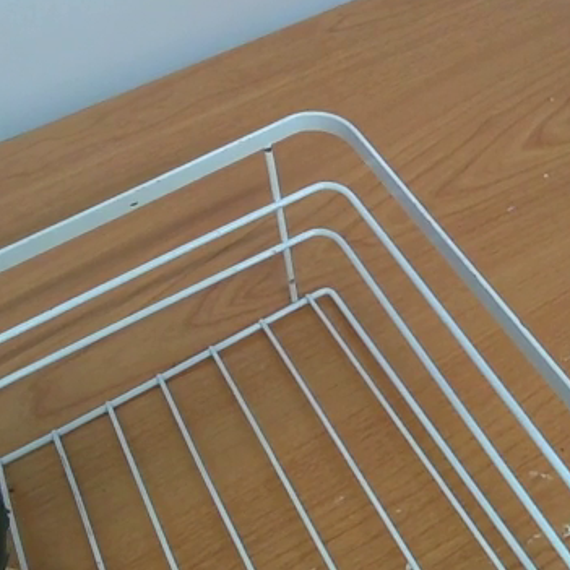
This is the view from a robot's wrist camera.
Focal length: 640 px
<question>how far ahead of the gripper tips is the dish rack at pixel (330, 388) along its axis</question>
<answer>7.9 inches</answer>
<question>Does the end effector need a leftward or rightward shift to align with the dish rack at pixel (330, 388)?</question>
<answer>right</answer>
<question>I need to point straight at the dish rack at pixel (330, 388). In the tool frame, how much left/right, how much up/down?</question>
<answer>right by 0.7 inches; down by 4.7 inches</answer>
